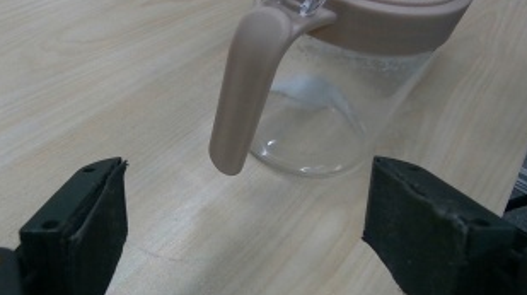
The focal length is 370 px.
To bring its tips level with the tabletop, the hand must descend 0.056 m.
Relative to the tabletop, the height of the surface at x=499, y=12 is 0.000 m.
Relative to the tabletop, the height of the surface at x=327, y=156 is 0.016 m.
